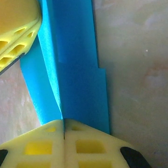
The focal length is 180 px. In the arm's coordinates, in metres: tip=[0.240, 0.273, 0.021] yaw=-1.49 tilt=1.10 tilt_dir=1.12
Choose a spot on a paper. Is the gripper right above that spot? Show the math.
Paper: at (69, 37)
Going straight down, the gripper lands at: (83, 124)
Offset right in the image: about 0.002 m
Offset up in the image: about 0.046 m
Image right, in the arm's axes = (cos(yaw), sin(yaw)) = (cos(-1.49), sin(-1.49)) = (0.081, -0.997)
Image up, in the arm's axes = (-sin(yaw), cos(yaw)) = (0.997, 0.081)
Move = offset right * image right + offset up * image up = 0.002 * (0.081, -0.997) + 0.046 * (0.997, 0.081) = (0.046, 0.002) m
New position = tip + move = (0.240, 0.273) + (0.046, 0.002) = (0.286, 0.275) m
Distance to move = sqrt(0.046^2 + 0.002^2) = 0.046 m
Lined up (within 0.02 m)? 0.046 >= 0.02, so no
